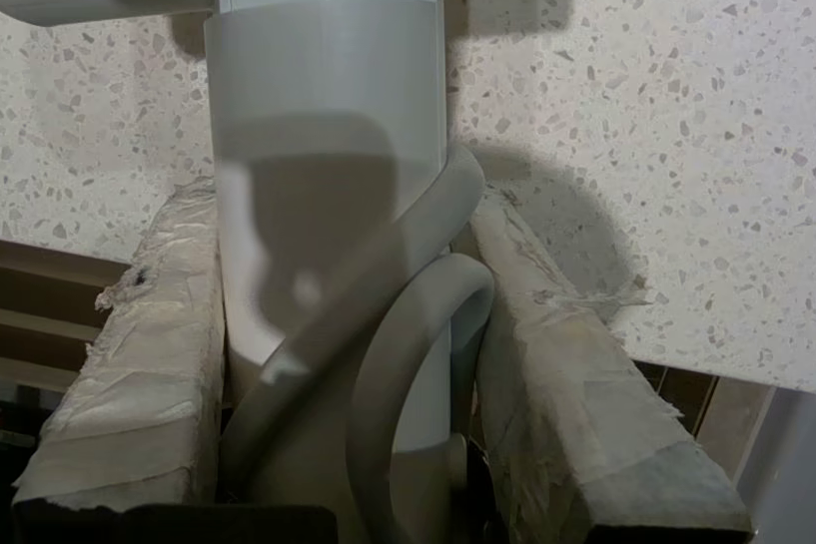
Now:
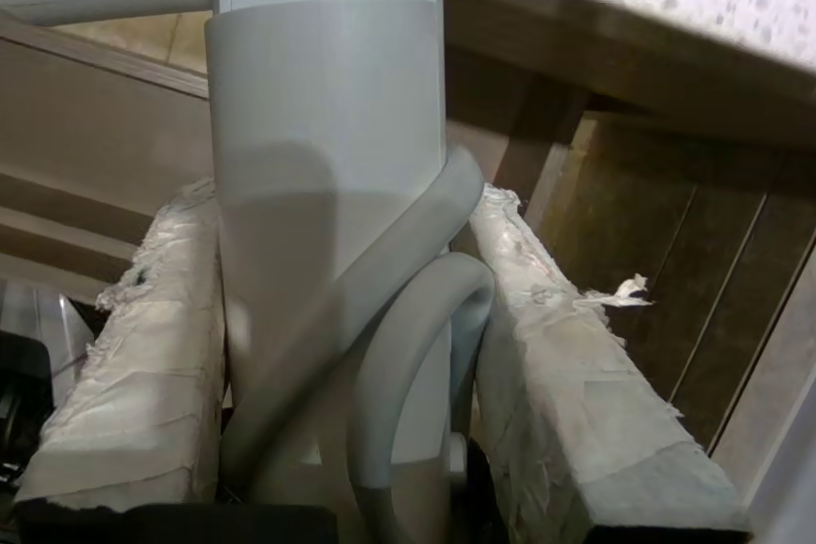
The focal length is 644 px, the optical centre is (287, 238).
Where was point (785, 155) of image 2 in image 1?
hidden
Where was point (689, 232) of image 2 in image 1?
hidden
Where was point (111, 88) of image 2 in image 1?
hidden
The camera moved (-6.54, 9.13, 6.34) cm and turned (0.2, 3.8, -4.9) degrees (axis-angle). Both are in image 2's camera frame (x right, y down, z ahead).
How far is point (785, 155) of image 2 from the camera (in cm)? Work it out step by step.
Match in image 1: hidden, so can't triangulate
Estimated depth ≈ 47.1 cm
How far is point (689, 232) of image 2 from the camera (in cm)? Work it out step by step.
Match in image 1: hidden, so can't triangulate
Estimated depth ≈ 55.3 cm
